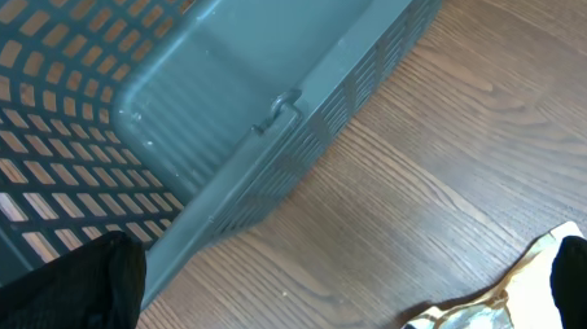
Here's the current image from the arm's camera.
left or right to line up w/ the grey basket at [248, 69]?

left

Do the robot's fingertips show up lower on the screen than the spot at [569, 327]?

no

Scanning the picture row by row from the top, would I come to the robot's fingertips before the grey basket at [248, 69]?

no

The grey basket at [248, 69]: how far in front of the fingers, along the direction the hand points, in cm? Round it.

39

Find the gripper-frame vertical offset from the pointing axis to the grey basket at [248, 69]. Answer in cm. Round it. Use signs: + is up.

-10

